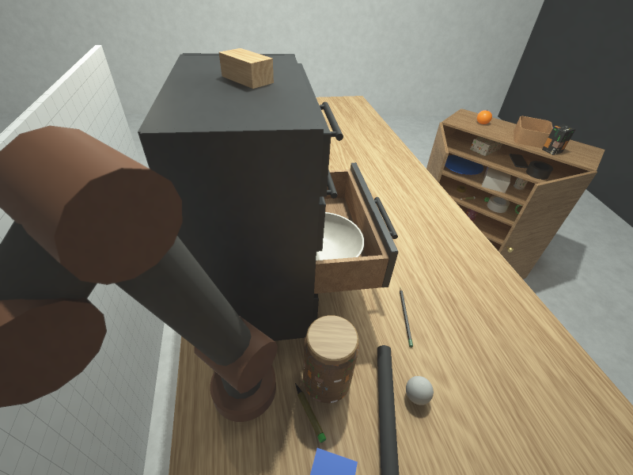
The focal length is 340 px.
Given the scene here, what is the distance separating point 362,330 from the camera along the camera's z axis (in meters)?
0.65

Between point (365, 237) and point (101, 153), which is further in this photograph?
point (365, 237)

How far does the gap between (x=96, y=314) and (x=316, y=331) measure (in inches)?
12.03

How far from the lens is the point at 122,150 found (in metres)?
1.40

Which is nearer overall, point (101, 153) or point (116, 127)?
point (101, 153)

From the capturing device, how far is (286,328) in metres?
0.61

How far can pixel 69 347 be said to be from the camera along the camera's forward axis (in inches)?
9.25

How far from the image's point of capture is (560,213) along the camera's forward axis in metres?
1.70

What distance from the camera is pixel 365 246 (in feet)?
2.12

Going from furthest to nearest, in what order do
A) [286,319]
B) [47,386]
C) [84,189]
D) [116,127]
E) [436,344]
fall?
[116,127], [436,344], [286,319], [47,386], [84,189]

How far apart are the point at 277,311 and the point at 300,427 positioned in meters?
0.18

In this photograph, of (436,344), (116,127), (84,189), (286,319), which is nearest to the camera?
(84,189)

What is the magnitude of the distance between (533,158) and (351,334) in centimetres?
198.9

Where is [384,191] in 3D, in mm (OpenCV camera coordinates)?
(202, -136, 1014)

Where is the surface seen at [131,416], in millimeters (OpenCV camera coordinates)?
(-651, 632, 1197)

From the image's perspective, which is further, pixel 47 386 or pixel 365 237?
pixel 365 237

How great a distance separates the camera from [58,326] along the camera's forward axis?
0.22 meters

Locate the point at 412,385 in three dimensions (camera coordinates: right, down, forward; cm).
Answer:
(15.2, 23.5, 53.7)

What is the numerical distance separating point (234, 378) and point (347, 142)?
3.270 ft

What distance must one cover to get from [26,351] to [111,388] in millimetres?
1050

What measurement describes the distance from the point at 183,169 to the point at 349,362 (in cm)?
33.2

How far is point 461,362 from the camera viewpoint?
61.0cm

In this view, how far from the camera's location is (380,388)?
54.8 centimetres
